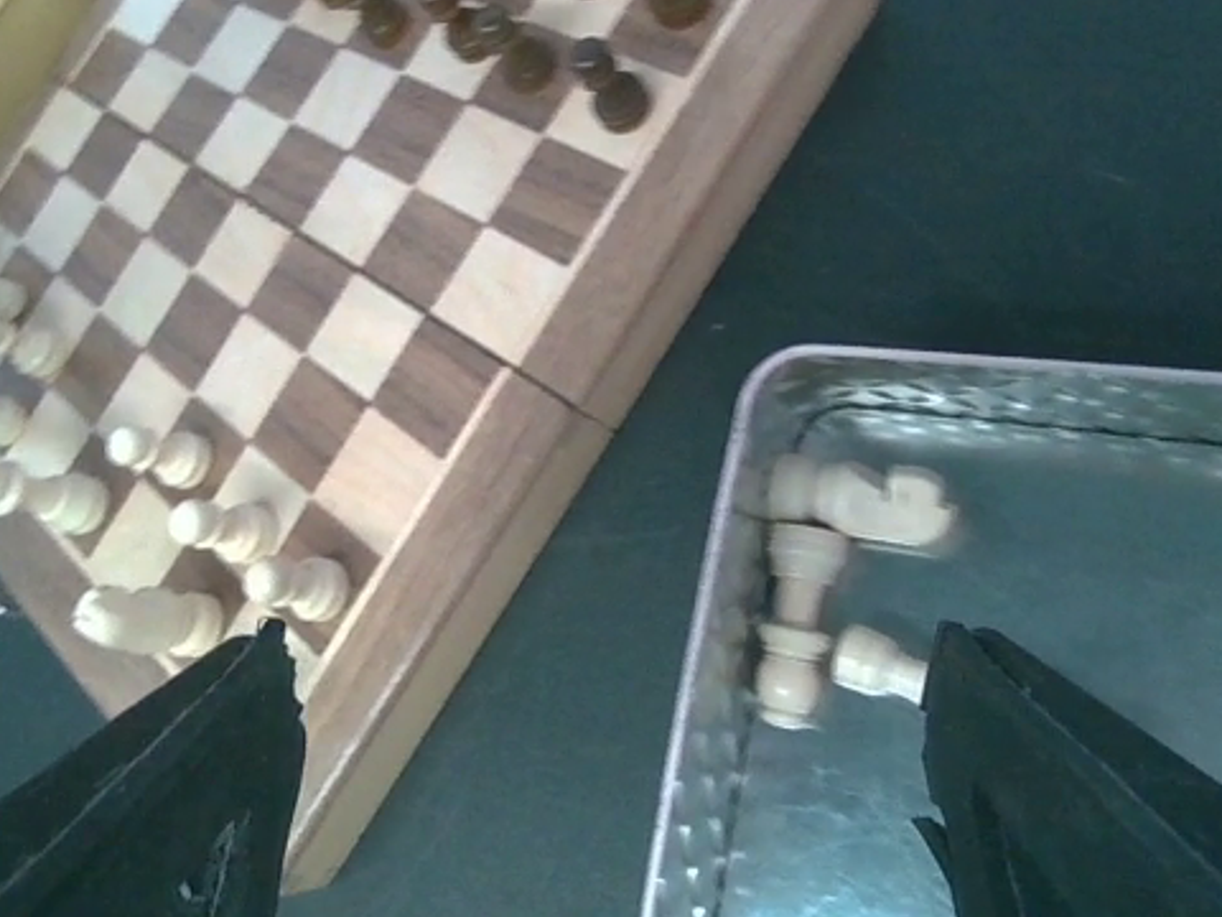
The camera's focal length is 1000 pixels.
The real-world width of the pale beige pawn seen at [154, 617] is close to 0.016 m.
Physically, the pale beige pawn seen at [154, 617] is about 0.039 m in length.
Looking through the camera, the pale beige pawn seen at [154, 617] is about 0.250 m away.
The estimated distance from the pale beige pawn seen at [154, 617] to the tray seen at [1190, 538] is 0.238 m.
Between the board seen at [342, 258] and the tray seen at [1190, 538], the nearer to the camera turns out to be the tray.
